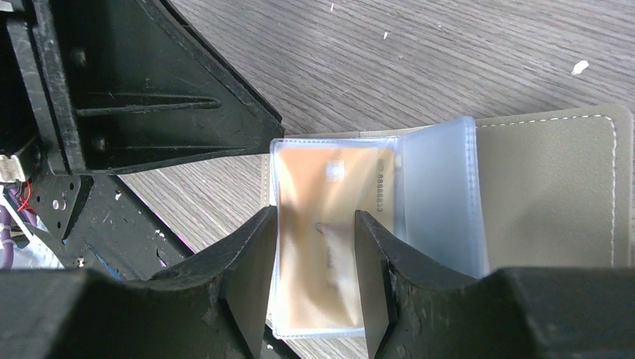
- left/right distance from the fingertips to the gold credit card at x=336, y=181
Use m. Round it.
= right: 0.01
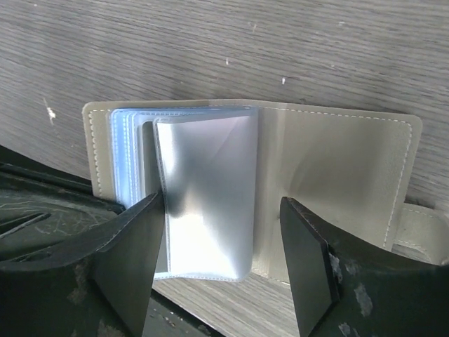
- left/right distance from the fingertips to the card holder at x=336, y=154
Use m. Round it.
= right: 0.06
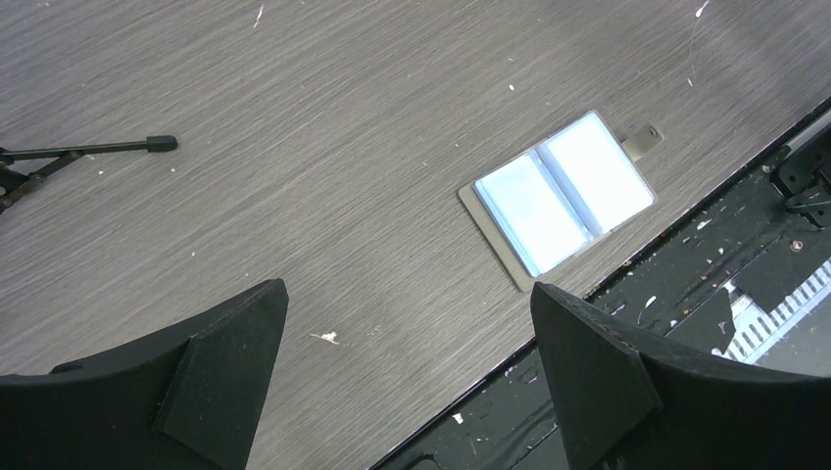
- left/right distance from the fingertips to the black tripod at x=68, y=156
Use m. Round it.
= left: 0.25
